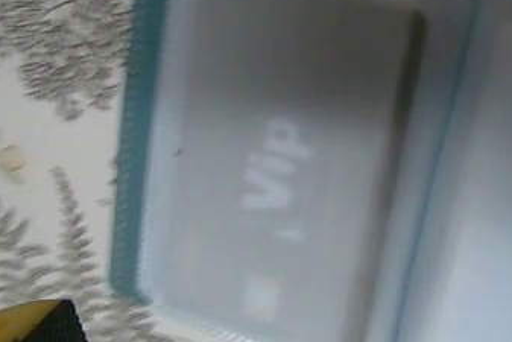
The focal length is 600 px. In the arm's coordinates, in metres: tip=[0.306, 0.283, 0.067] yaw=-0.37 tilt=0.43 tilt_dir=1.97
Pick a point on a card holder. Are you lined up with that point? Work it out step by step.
Card holder: at (401, 178)
Spot straight below the gripper: (402, 232)
Offset right in the picture ≈ -0.001 m
Offset up in the picture ≈ 0.013 m
Picture right, in the arm's axes = (cos(yaw), sin(yaw)) = (cos(-0.37), sin(-0.37)) = (0.932, -0.362)
Picture up, in the arm's axes = (-sin(yaw), cos(yaw)) = (0.362, 0.932)
Move = offset right * picture right + offset up * picture up = -0.001 * (0.932, -0.362) + 0.013 * (0.362, 0.932) = (0.004, 0.012) m
Goal = tip + move = (0.306, 0.283) + (0.004, 0.012) = (0.310, 0.295) m
Distance to move = sqrt(0.004^2 + 0.012^2) = 0.013 m
Lined up (within 0.02 m)? 0.013 < 0.02, so yes
